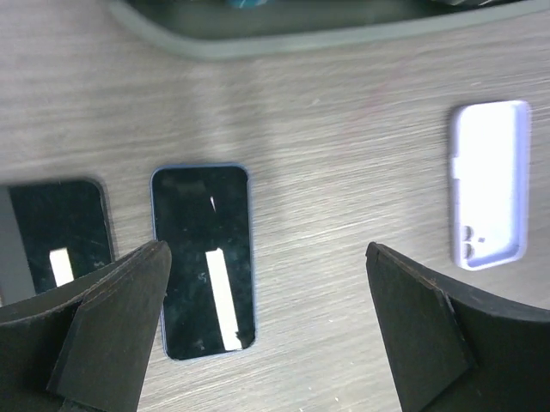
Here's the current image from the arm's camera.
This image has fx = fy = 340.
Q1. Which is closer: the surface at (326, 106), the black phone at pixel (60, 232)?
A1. the black phone at pixel (60, 232)

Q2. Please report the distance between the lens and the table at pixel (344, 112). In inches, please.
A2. 10.6 in

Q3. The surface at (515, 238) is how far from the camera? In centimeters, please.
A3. 32.7 cm

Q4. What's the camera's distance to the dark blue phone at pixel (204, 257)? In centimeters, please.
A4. 25.5 cm

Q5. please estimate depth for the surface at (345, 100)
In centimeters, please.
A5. 26.9 cm

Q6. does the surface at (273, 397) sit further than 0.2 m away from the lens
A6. yes

